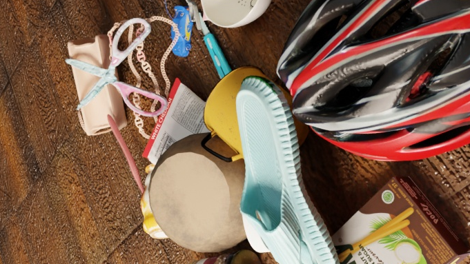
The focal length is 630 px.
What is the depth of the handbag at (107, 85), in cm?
100.1
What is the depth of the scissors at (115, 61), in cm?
93.2
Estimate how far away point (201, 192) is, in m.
0.80
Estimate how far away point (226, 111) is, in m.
0.73
